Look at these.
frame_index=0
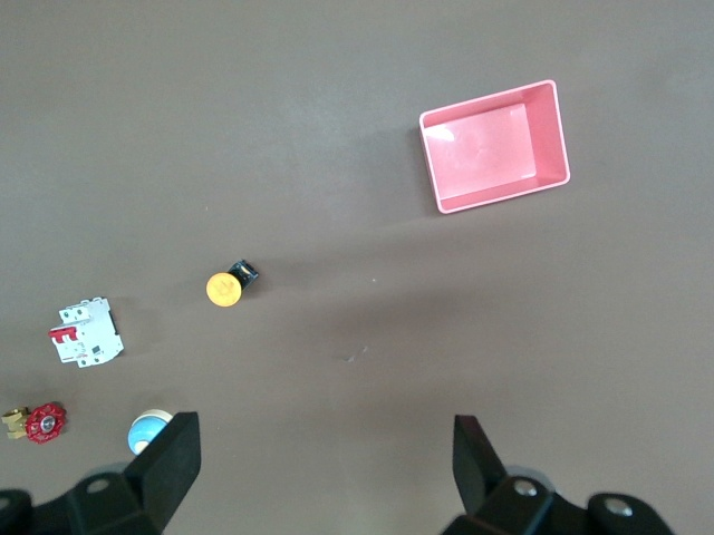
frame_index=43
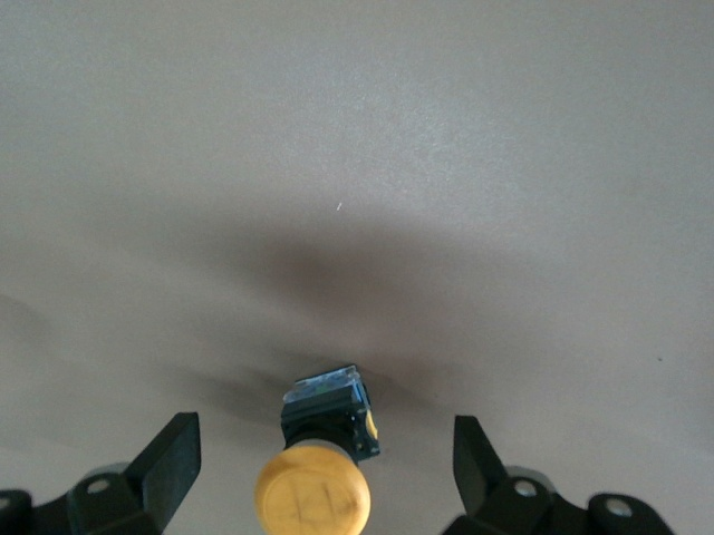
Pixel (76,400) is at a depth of 0.22m.
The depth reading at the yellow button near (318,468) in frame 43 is 0.14m.
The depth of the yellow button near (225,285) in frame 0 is 0.48m.
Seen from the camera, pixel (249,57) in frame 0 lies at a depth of 0.51m.
